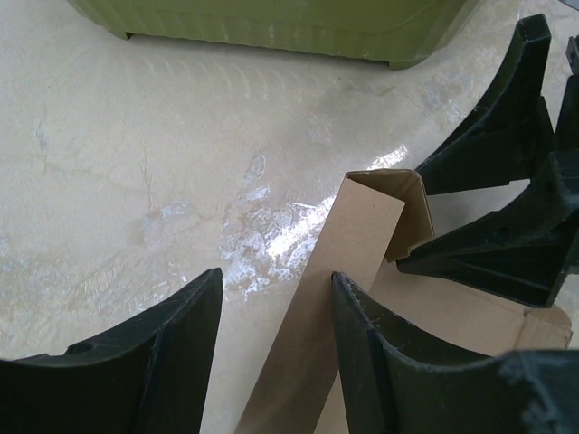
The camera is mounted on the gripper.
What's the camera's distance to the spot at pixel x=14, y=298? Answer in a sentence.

The image puts the spot at pixel x=14, y=298 at a depth of 28.3 cm.

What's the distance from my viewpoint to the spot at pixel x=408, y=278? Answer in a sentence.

The depth of the spot at pixel x=408, y=278 is 27.8 cm.

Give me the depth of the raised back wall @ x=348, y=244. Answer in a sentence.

The distance between the lens and the raised back wall @ x=348, y=244 is 15.3 cm.

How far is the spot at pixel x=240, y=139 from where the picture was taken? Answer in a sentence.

The image puts the spot at pixel x=240, y=139 at a depth of 30.1 cm.

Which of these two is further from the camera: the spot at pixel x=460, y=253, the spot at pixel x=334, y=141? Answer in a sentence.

Depth comparison of the spot at pixel x=460, y=253 and the spot at pixel x=334, y=141: the farther is the spot at pixel x=334, y=141.

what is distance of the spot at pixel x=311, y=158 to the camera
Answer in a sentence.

The scene depth at the spot at pixel x=311, y=158 is 29.7 cm.

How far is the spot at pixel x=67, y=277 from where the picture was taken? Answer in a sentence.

Measured from the camera, the spot at pixel x=67, y=277 is 28.5 cm away.

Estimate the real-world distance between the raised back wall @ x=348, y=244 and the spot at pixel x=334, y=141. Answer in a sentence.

The vector from the raised back wall @ x=348, y=244 to the spot at pixel x=334, y=141 has a length of 16.5 cm.

